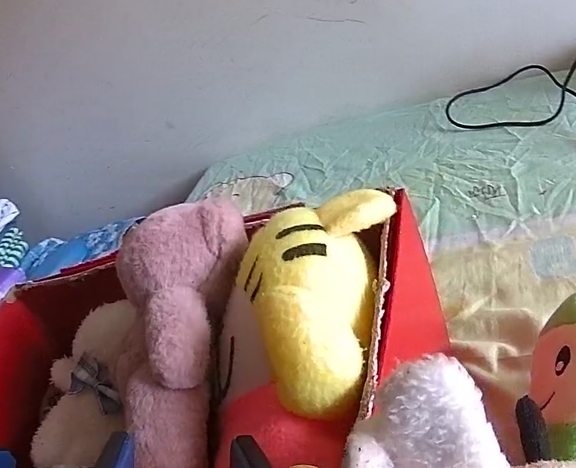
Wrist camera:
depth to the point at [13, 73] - 75 centimeters
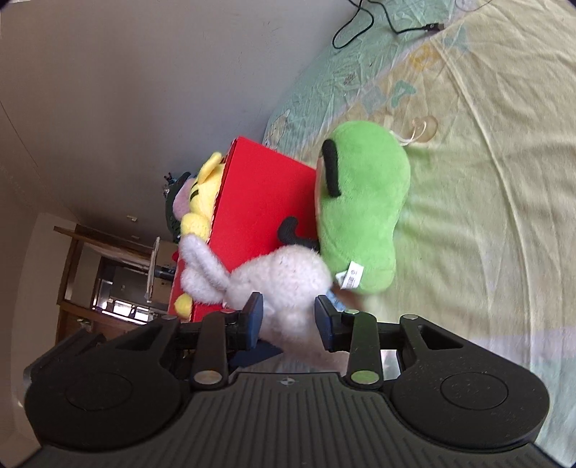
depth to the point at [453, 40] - 18 centimeters
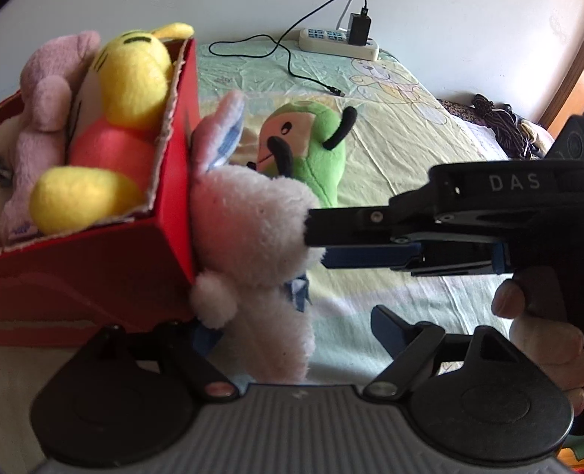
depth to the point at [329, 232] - 12 centimeters
